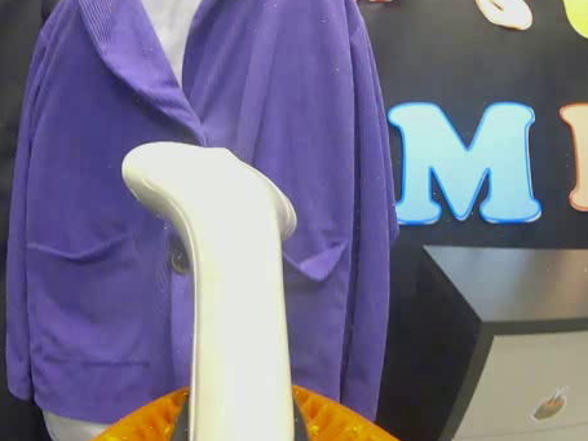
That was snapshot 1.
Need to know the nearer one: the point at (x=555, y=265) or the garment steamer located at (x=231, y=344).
The garment steamer located at (x=231, y=344).
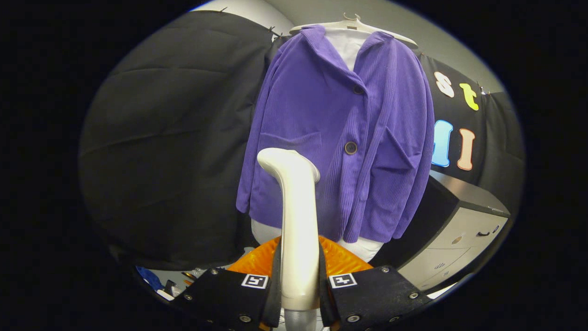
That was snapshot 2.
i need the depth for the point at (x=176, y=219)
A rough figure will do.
624 mm.
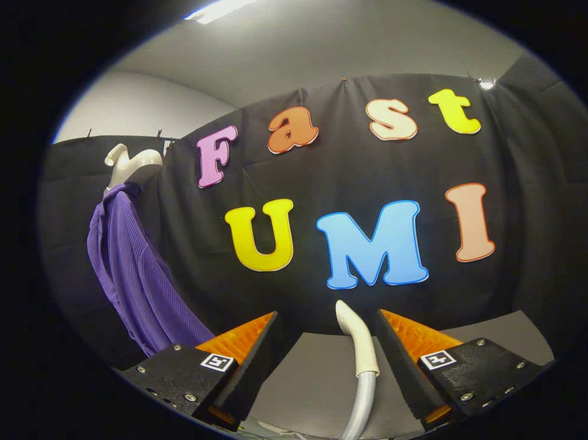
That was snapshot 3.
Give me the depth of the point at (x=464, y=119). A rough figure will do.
460 mm.
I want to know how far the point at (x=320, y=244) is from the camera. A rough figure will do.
685 mm.
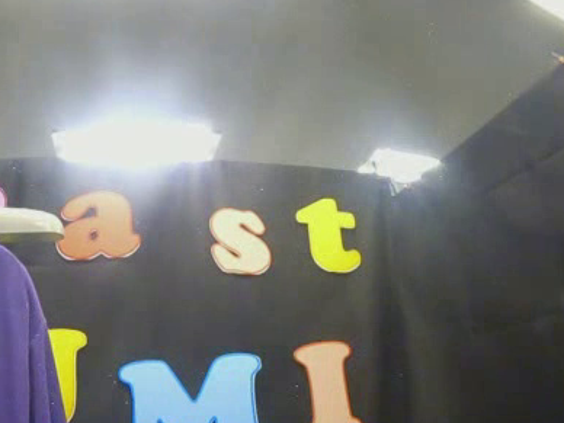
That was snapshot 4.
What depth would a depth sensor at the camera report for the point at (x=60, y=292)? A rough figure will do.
1078 mm.
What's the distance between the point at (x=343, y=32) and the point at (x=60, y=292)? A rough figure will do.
2406 mm.
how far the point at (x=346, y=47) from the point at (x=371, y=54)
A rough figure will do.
172 mm.
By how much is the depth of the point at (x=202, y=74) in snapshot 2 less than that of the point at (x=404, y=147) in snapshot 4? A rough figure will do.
3390 mm.
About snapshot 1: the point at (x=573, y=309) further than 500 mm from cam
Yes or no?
No.
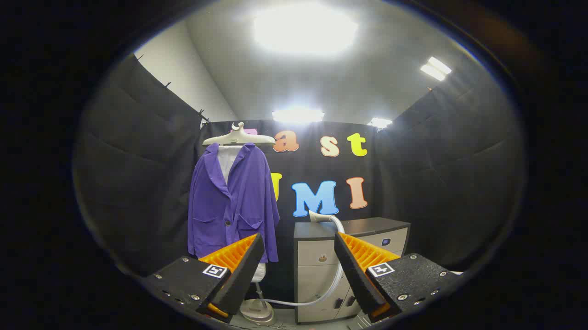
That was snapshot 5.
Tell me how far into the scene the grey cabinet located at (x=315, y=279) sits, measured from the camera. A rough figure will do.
455 mm.
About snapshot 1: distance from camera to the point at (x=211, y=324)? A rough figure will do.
123 mm.
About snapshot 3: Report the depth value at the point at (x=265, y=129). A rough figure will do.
806 mm.
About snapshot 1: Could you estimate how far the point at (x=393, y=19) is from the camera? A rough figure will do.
902 mm.
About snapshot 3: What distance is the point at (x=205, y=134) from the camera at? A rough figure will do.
940 mm.
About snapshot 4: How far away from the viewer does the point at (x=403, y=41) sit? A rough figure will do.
2758 mm.
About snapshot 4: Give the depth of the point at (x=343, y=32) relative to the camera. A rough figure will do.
2700 mm.
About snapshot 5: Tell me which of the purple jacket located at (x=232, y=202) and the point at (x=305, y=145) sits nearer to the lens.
The purple jacket located at (x=232, y=202).
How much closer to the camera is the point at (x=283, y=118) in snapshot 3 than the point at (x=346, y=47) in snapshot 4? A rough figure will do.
2051 mm.
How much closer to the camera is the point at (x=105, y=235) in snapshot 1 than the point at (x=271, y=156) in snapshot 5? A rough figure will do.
889 mm.
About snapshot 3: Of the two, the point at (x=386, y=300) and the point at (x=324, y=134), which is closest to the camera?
The point at (x=386, y=300).
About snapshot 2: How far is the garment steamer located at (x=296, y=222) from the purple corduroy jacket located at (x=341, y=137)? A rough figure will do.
178 mm.
